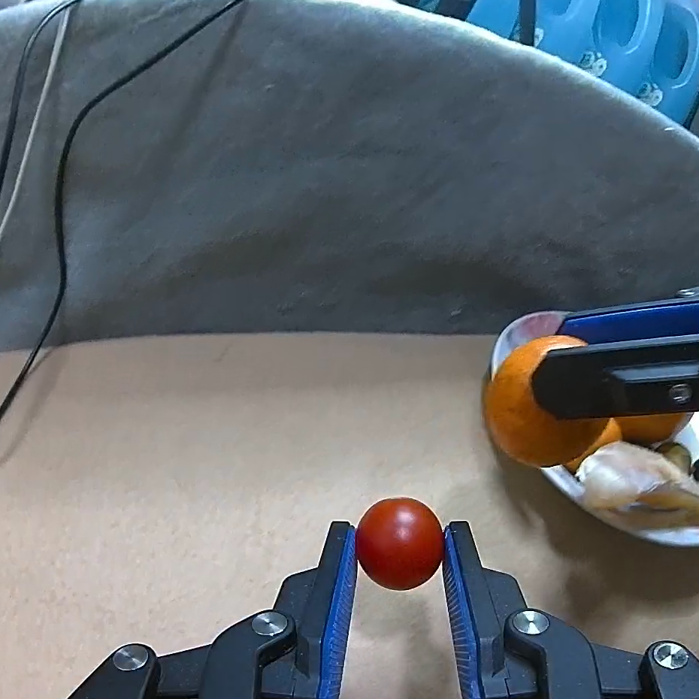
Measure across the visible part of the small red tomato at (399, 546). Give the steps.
Actual span ≈ 2.5 cm
Endpoints: (399, 497), (399, 590)
Span in pixels = 590 - 497 = 93 px
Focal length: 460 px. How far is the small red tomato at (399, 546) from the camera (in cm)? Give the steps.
Depth = focal length * actual span / span in pixels = 460 * 2.5 / 93 = 12.4 cm
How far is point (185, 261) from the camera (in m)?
0.210
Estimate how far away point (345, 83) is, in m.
0.168
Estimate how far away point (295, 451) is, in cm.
20.3
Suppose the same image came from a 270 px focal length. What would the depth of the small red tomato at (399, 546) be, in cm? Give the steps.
Depth = focal length * actual span / span in pixels = 270 * 2.5 / 93 = 7.3 cm
